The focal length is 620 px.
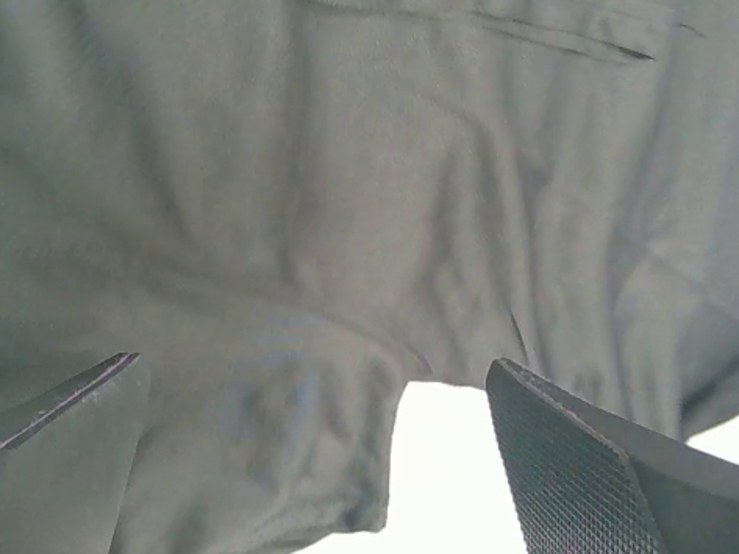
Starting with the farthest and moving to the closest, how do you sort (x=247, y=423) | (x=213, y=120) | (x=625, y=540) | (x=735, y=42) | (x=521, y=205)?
1. (x=735, y=42)
2. (x=521, y=205)
3. (x=247, y=423)
4. (x=213, y=120)
5. (x=625, y=540)

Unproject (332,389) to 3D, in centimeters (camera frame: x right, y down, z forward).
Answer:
(-1.4, 4.0, 21.9)

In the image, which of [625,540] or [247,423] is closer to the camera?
[625,540]

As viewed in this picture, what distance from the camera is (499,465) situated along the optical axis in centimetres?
30.8

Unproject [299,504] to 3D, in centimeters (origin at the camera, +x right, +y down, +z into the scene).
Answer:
(-2.8, 9.0, 23.7)

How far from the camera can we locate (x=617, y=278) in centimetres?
29.4

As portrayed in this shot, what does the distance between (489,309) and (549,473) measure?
142 millimetres

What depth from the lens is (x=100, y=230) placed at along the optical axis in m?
0.150

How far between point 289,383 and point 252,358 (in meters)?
0.020

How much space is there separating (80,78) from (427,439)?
196 millimetres

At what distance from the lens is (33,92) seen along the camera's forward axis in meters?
0.130

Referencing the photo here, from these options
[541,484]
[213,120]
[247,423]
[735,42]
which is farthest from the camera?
[735,42]

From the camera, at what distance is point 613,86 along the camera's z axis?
0.235 metres

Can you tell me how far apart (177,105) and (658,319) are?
27.8 centimetres

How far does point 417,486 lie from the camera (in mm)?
276

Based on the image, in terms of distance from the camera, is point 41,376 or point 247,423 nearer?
point 41,376

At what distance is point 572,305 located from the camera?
28.2cm

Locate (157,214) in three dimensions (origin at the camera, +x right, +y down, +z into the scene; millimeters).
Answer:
(-56, -16, 157)

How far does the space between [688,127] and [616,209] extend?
0.155ft

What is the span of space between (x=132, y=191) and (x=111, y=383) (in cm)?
5.3

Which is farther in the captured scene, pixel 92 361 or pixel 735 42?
pixel 735 42

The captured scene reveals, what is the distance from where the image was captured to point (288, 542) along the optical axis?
9.55 inches

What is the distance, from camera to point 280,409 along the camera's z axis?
21.0 cm
